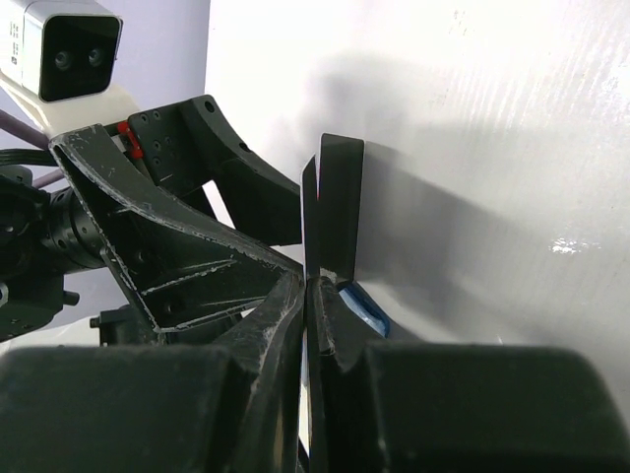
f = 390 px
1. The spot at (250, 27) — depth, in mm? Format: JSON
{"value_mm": 367}
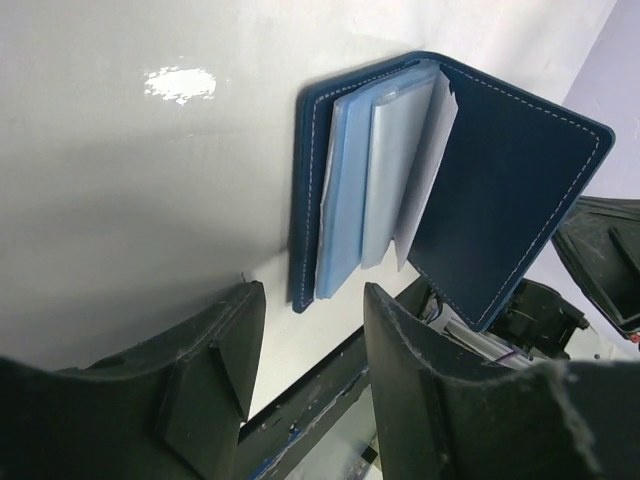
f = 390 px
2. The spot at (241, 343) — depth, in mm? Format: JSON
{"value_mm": 108}
